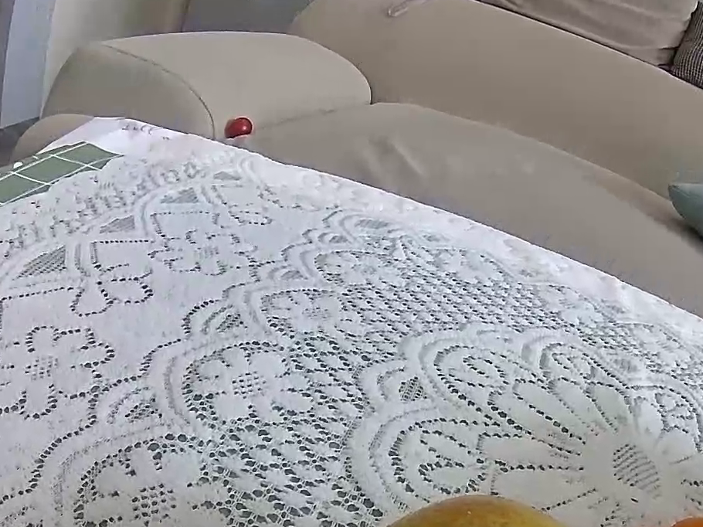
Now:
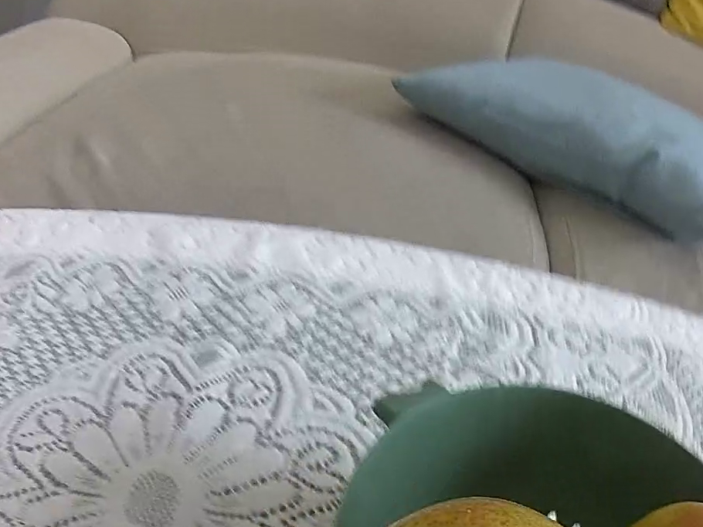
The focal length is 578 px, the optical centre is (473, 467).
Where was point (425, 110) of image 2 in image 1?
[691, 222]
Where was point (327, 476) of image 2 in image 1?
out of view
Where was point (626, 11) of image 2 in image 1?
out of view
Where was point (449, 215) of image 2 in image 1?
out of view
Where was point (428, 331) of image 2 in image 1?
out of view
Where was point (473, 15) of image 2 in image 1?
[695, 144]
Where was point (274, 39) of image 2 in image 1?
[516, 121]
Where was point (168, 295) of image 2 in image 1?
[558, 302]
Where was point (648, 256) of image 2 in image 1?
out of view
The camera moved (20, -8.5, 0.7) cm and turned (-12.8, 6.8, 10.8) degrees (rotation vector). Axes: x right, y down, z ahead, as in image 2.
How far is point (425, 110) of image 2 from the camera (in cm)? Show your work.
Match in image 1: (691, 222)
Lens distortion: too large to triangulate
Depth by eye ≈ 62.2 cm
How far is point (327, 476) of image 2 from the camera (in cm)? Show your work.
Match in image 1: out of view, so can't triangulate
Depth by eye ≈ 30.2 cm
